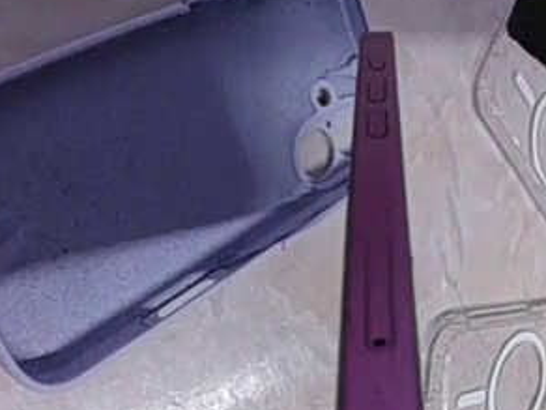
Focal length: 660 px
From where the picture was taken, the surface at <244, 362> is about 203 mm away.
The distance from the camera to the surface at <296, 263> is 214 mm.
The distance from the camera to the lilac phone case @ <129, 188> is 176 mm.
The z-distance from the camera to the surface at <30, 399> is 160 mm.
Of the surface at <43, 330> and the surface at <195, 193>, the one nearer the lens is the surface at <43, 330>.
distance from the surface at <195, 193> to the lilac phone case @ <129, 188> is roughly 21 mm
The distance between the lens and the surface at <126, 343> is 173 mm.
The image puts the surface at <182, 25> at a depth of 184 mm.
